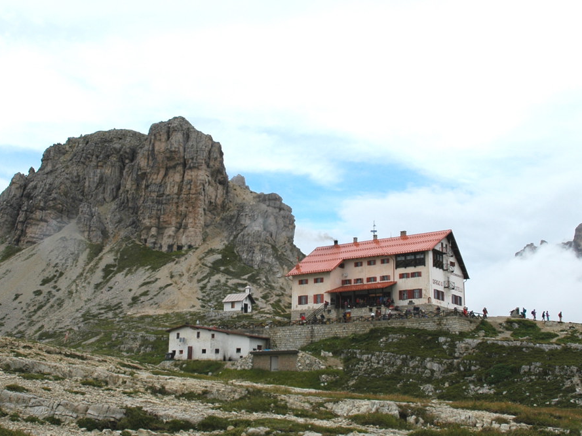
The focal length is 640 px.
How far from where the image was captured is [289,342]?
7756cm

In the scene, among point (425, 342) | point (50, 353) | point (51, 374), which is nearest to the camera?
point (51, 374)

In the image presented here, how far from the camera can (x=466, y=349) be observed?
206ft

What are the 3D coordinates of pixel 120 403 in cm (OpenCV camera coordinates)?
(-1033, 1126, 3863)

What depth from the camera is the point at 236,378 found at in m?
64.7

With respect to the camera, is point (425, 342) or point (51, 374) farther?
point (425, 342)

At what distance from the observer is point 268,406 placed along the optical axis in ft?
141

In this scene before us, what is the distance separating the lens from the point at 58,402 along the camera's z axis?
36492mm

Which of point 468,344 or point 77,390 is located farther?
point 468,344

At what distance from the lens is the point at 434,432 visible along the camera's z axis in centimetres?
3685

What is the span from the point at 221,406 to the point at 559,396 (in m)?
27.3

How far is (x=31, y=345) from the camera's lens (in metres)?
55.8

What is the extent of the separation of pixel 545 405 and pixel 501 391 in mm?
4572

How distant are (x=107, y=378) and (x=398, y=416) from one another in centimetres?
2121

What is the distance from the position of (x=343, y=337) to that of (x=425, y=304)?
12235mm

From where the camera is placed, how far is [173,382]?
4945cm

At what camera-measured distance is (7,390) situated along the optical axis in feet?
122

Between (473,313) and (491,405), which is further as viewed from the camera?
(473,313)

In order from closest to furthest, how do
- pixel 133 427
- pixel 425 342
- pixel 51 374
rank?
pixel 133 427 → pixel 51 374 → pixel 425 342

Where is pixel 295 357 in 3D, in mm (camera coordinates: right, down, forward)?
(438, 14397, 65687)

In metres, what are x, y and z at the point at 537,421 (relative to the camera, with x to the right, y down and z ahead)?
(15.61, 12.89, 40.52)

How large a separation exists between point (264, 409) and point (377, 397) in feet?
37.5

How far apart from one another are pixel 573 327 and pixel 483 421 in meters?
34.6
